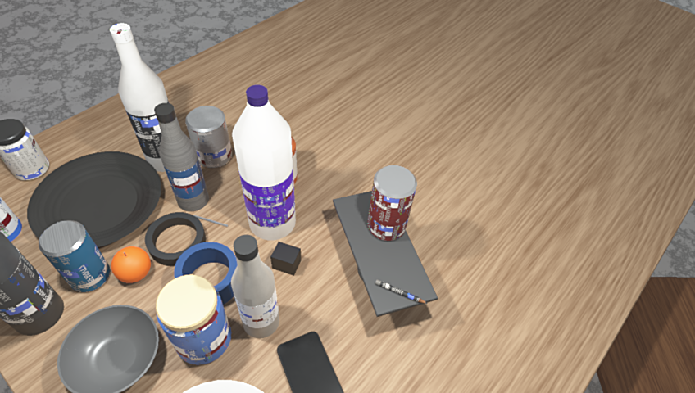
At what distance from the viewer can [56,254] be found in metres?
0.712

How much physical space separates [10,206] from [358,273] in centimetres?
66.5

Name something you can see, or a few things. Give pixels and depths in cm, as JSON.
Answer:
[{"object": "bowl", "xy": [108, 350], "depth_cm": 74.3}, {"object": "can", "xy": [391, 202], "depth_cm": 71.8}, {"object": "jar", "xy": [193, 318], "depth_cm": 64.5}, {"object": "pen", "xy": [399, 291], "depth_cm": 73.8}]

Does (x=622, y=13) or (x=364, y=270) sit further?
(x=622, y=13)

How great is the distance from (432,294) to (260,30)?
0.897 m

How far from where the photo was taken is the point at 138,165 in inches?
37.76

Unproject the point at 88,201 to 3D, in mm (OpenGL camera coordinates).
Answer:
(-493, -10, -916)

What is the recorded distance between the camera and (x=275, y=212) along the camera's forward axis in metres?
0.825

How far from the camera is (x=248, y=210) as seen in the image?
0.844 metres

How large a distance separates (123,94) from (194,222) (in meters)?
0.252

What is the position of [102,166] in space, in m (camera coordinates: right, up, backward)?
(-0.490, 0.060, -0.961)

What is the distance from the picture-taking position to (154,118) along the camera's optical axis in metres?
0.871

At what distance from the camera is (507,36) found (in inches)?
53.03

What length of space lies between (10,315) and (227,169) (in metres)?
0.443

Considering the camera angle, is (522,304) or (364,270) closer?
(364,270)

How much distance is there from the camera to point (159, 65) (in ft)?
7.698

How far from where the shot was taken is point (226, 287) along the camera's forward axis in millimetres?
777

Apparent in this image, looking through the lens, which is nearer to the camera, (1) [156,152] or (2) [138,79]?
(2) [138,79]
